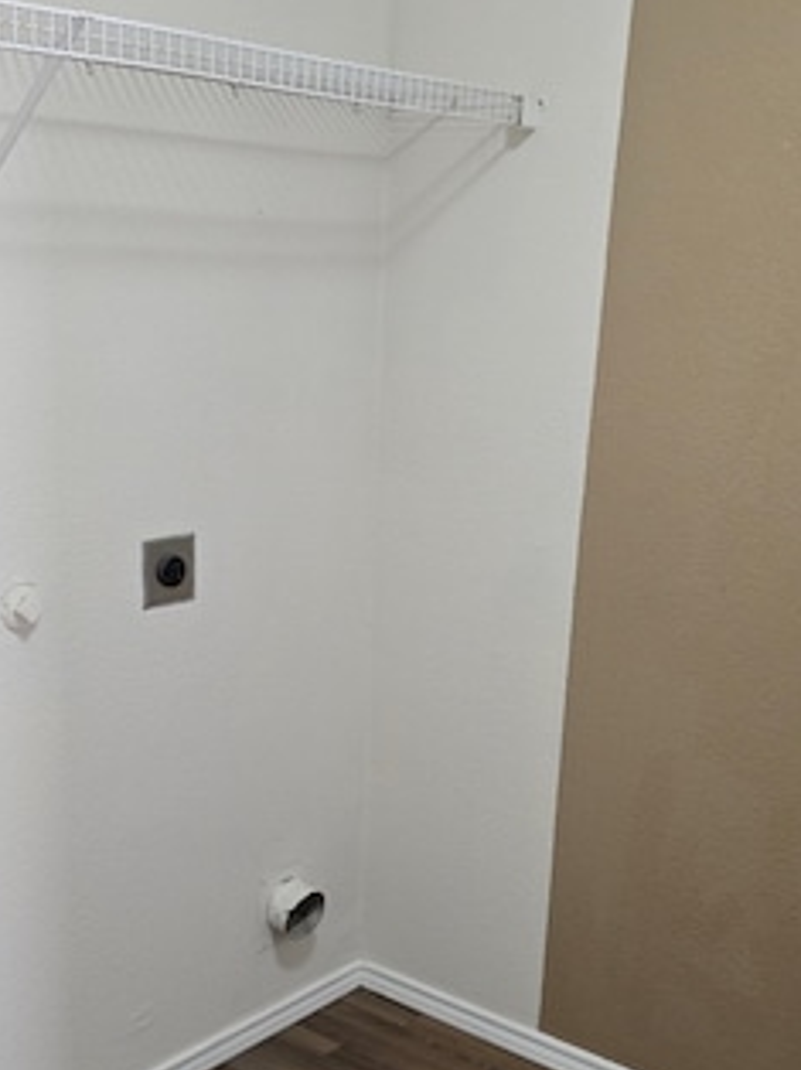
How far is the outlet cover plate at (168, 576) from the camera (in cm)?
265.4
